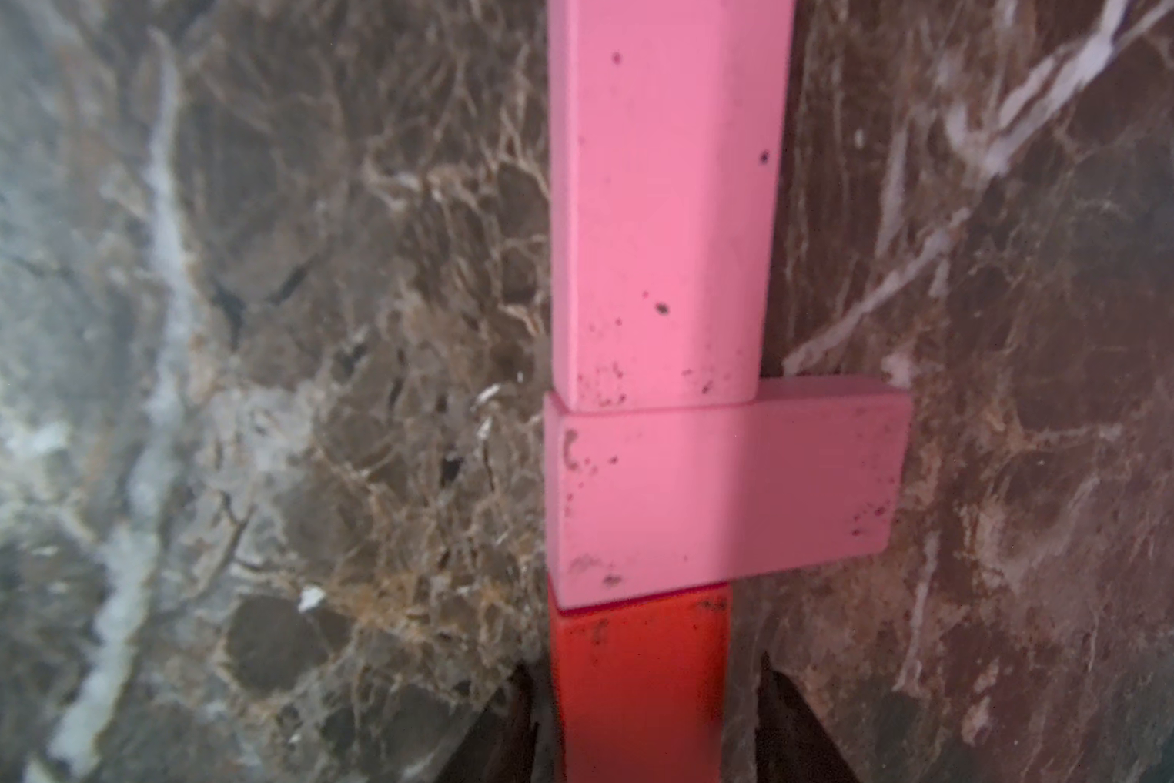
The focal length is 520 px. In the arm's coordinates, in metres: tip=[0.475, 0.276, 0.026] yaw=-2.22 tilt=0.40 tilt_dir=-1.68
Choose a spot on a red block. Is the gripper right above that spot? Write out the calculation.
Red block: at (639, 710)
Going straight down, the gripper lands at: (643, 696)
Error right in the image ≈ -0.003 m
Error up in the image ≈ 0.002 m
Image right, in the arm's axes = (cos(yaw), sin(yaw)) = (cos(-2.22), sin(-2.22)) = (-0.605, -0.797)
Image up, in the arm's axes = (-sin(yaw), cos(yaw)) = (0.797, -0.605)
Move = error right * image right + error up * image up = -0.003 * (-0.605, -0.797) + 0.002 * (0.797, -0.605) = (0.003, 0.001) m
Target = tip + move = (0.475, 0.276) + (0.003, 0.001) = (0.478, 0.277) m
Length of the move = sqrt(0.003^2 + 0.001^2) = 0.003 m
Lined up (within 0.02 m)? 0.003 < 0.02, so yes
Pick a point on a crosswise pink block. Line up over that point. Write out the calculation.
Crosswise pink block: at (723, 486)
Going straight down, the gripper lands at: (643, 696)
Error right in the image ≈ 0.010 m
Error up in the image ≈ 0.039 m
Image right, in the arm's axes = (cos(yaw), sin(yaw)) = (cos(-2.22), sin(-2.22)) = (-0.605, -0.797)
Image up, in the arm's axes = (-sin(yaw), cos(yaw)) = (0.797, -0.605)
Move = error right * image right + error up * image up = 0.010 * (-0.605, -0.797) + 0.039 * (0.797, -0.605) = (0.025, -0.032) m
Target = tip + move = (0.475, 0.276) + (0.025, -0.032) = (0.500, 0.244) m
Length of the move = sqrt(0.025^2 + (-0.032)^2) = 0.041 m
Lined up before moving (within 0.02 m)? 0.041 >= 0.02, so no
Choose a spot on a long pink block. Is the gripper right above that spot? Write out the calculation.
Long pink block: at (667, 165)
Going straight down, the gripper lands at: (643, 696)
Error right in the image ≈ 0.000 m
Error up in the image ≈ 0.083 m
Image right, in the arm's axes = (cos(yaw), sin(yaw)) = (cos(-2.22), sin(-2.22)) = (-0.605, -0.797)
Image up, in the arm's axes = (-sin(yaw), cos(yaw)) = (0.797, -0.605)
Move = error right * image right + error up * image up = 0.000 * (-0.605, -0.797) + 0.083 * (0.797, -0.605) = (0.066, -0.050) m
Target = tip + move = (0.475, 0.276) + (0.066, -0.050) = (0.541, 0.226) m
Length of the move = sqrt(0.066^2 + (-0.050)^2) = 0.083 m
Lined up (within 0.02 m)? 0.083 >= 0.02, so no
